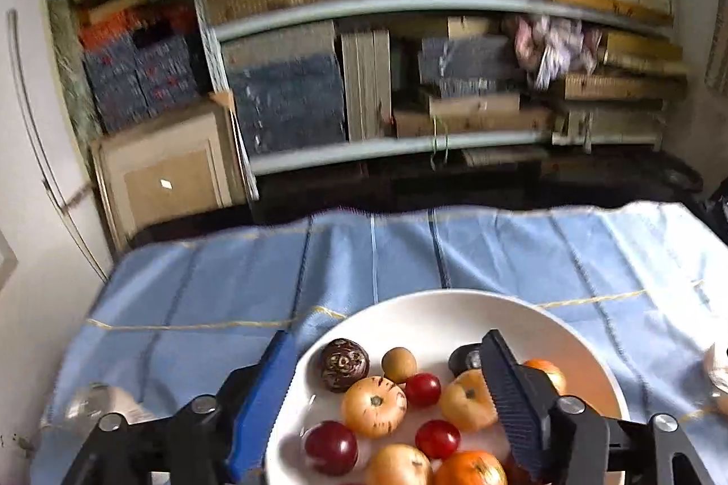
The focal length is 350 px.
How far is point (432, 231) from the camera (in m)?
0.43
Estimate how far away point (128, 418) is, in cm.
17.3
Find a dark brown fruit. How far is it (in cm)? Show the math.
Location: (342, 363)
Edges: (321, 378), (363, 348)
Span in the image = sqrt((363 - 321)^2 + (378 - 348)^2) = 52 px
Real span: about 3.9 cm
Depth = focal length * real span / span in the image = 350 * 3.9 / 52 = 26.2 cm
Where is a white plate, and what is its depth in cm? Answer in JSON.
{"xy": [433, 322], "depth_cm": 29.4}
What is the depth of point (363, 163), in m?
1.30
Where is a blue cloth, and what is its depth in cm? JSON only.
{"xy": [640, 279], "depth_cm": 32.6}
